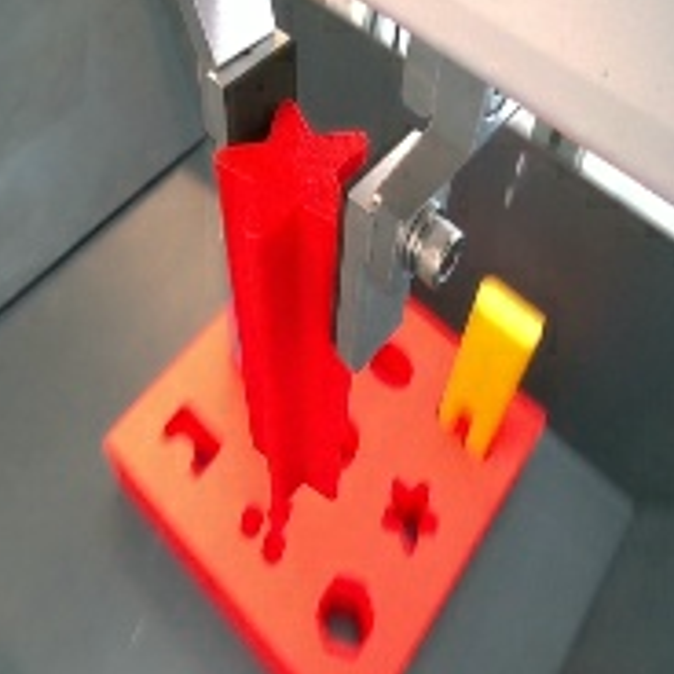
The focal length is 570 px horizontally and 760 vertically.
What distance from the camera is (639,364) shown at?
0.425 m

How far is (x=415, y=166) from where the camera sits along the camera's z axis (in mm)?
111

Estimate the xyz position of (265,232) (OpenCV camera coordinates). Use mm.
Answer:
(-15, -16, 120)

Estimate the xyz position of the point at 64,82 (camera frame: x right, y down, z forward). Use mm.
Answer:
(-262, -184, 535)

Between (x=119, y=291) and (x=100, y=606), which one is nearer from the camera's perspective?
(x=100, y=606)

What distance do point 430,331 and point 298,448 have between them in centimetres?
30.4

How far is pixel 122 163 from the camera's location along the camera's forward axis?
1.862ft

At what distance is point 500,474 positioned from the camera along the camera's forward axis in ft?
1.349

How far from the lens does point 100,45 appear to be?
0.556 m

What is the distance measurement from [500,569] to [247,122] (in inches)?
14.47

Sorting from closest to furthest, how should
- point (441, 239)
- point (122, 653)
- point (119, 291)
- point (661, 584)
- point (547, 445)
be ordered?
point (441, 239) → point (122, 653) → point (661, 584) → point (547, 445) → point (119, 291)

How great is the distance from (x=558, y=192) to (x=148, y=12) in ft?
1.390

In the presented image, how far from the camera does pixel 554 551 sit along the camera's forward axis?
441 mm

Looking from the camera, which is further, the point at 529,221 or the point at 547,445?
the point at 547,445

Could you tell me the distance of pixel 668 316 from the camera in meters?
0.400

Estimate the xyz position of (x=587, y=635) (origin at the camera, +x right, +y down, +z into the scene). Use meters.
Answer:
(0.175, 0.157, 0.407)

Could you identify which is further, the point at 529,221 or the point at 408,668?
the point at 529,221

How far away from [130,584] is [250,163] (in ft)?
1.115

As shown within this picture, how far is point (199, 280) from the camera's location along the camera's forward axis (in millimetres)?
535

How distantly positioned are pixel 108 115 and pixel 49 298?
6.00 inches

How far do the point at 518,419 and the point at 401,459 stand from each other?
0.094m

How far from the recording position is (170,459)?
39.2 centimetres

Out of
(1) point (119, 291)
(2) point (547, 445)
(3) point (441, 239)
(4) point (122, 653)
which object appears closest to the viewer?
(3) point (441, 239)
